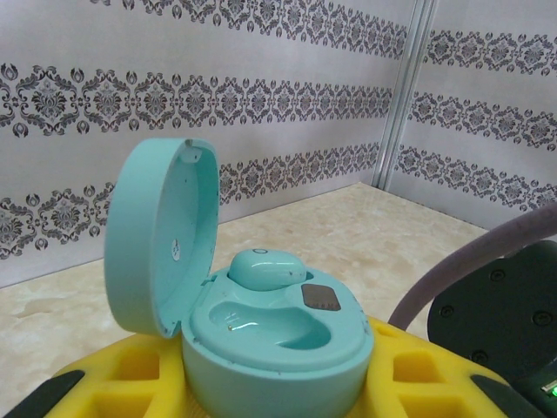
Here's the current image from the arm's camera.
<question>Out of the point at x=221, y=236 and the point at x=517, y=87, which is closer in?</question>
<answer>It's the point at x=221, y=236.</answer>
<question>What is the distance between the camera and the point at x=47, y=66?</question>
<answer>About 34.2 cm from the camera.</answer>
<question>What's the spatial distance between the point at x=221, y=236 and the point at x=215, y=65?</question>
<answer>It's about 25.4 cm.</answer>
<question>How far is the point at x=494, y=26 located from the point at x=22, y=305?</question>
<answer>Roughly 92.5 cm in a straight line.</answer>
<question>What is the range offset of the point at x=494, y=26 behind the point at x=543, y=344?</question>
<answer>Approximately 56.8 cm.</answer>
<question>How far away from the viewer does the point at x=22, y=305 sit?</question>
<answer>I'd estimate 36.4 cm.</answer>
